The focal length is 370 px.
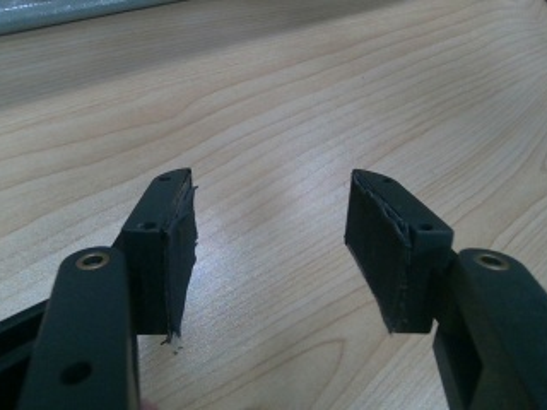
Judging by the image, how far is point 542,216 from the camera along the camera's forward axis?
21.2cm

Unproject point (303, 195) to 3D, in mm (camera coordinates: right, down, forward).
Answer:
(13, -4, 170)

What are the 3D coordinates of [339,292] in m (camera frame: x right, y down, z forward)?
(0.026, 0.035, 0.151)

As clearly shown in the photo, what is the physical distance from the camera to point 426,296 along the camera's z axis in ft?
0.272

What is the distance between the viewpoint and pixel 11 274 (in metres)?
0.118

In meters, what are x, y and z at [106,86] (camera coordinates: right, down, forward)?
(-0.078, -0.056, 0.168)

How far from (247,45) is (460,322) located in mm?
188

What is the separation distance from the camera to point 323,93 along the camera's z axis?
0.691ft

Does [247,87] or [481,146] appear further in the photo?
[481,146]

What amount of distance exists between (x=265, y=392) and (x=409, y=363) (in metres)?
0.058

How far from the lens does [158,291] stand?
0.077 m

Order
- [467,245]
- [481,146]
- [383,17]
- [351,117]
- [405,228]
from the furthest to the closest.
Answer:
[383,17] > [481,146] > [351,117] > [467,245] > [405,228]

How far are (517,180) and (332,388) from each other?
0.552 feet

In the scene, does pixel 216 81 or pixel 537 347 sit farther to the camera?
pixel 216 81

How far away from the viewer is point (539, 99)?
27.4cm

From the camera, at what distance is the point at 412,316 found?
0.278 ft

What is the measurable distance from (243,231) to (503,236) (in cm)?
13.5

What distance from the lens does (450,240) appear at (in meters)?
0.079

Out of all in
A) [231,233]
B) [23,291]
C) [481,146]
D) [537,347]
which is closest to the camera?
[537,347]

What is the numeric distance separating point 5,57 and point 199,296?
141 millimetres

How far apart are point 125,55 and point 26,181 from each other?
0.275ft

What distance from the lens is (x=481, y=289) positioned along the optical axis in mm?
67
